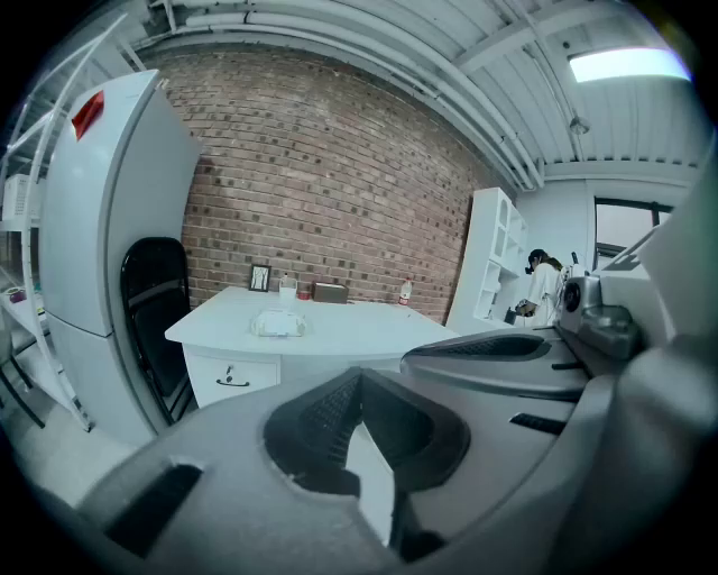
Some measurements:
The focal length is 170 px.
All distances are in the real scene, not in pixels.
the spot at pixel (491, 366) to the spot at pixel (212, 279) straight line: 114.7 cm
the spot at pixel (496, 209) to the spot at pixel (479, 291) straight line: 71.7 cm
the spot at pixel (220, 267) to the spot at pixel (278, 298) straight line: 39.3 cm
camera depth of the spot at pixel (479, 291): 122.5 cm
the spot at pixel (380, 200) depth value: 106.4 cm
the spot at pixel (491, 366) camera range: 6.2 cm
